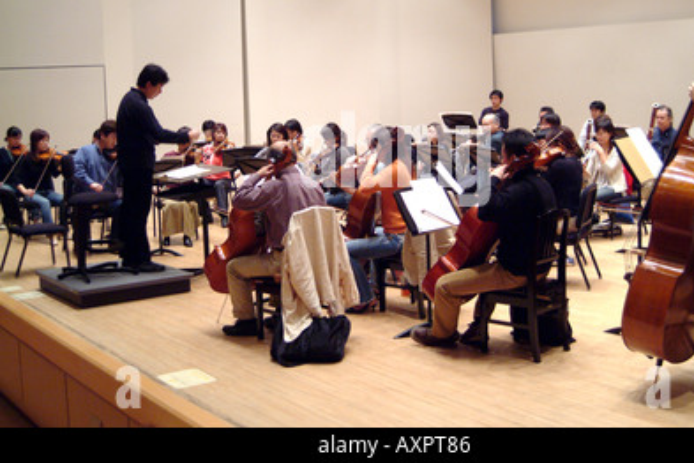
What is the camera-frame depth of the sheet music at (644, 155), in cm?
573.8
